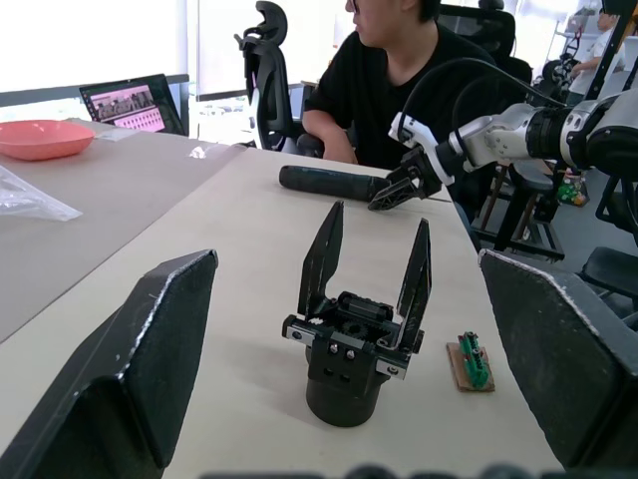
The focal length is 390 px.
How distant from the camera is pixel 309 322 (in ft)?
0.796

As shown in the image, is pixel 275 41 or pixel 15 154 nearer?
pixel 15 154

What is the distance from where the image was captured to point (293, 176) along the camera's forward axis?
0.616m

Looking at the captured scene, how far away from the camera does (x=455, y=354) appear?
0.319m

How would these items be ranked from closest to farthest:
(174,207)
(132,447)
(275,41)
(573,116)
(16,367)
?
(132,447) < (16,367) < (573,116) < (174,207) < (275,41)

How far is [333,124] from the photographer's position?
1.112 metres

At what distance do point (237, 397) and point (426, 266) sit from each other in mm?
151

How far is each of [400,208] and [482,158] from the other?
0.147 m

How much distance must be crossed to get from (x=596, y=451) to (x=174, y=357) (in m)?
0.075

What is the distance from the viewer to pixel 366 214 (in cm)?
57.0

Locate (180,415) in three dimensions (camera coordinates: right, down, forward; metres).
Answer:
(-0.027, 0.035, 0.077)

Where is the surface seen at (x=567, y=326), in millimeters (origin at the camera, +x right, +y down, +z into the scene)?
(44, 16, 69)

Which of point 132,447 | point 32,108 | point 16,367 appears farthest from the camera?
point 32,108

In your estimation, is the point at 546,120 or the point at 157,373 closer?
the point at 157,373

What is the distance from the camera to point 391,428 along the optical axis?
25.2cm

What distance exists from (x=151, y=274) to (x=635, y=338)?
0.086 metres

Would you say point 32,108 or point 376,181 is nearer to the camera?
point 376,181

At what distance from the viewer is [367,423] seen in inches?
9.99

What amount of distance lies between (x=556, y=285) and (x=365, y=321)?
0.183 metres

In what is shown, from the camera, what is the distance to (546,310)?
0.074 m

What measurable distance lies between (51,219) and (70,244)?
5.8 cm

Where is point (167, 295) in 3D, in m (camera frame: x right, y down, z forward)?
(-0.028, 0.011, 0.073)

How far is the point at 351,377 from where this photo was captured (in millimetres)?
222
